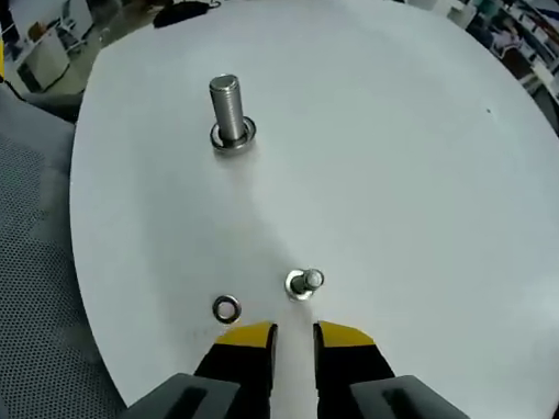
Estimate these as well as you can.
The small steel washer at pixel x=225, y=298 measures 2 cm across.
